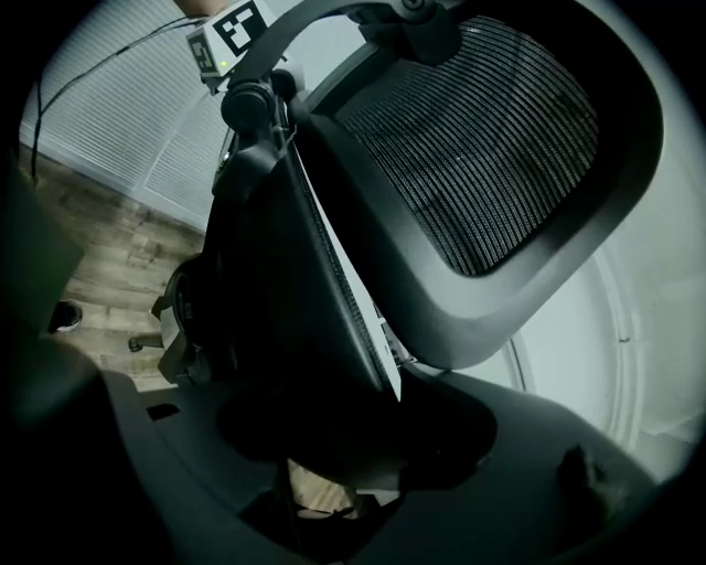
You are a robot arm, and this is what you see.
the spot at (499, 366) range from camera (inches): 44.4
